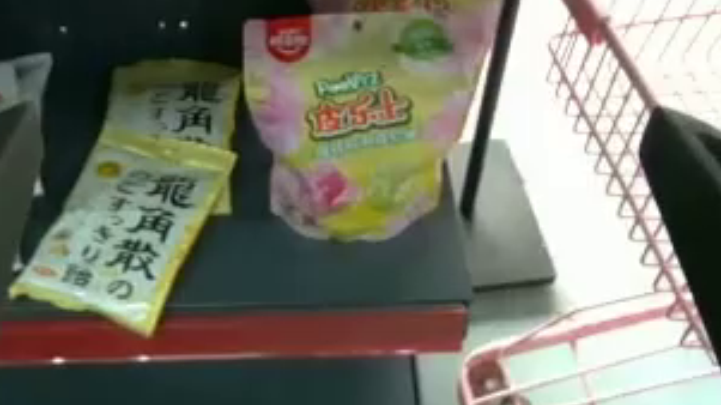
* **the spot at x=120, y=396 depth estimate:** 99.6 cm
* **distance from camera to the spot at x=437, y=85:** 60.7 cm
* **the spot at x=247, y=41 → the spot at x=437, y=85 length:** 14.7 cm
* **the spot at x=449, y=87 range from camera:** 60.9 cm
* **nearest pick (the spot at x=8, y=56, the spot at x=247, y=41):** The spot at x=247, y=41
